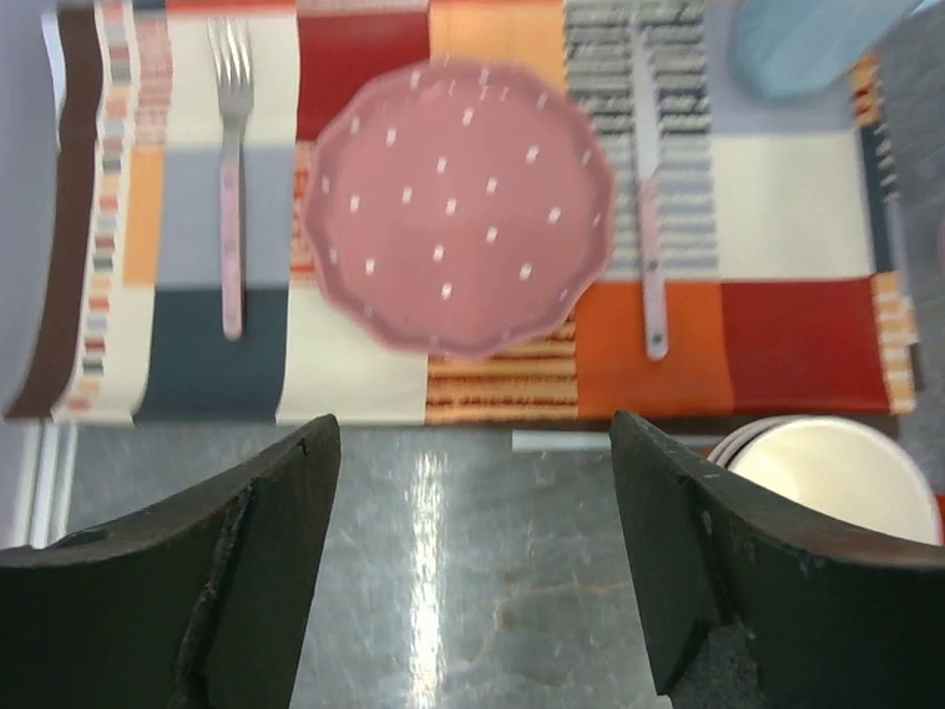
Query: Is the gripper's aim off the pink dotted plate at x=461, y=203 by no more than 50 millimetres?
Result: no
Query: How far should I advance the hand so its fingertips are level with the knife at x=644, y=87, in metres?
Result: 0.302 metres
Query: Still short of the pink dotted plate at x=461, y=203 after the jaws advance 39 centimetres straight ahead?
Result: no
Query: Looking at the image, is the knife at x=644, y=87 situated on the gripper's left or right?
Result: right
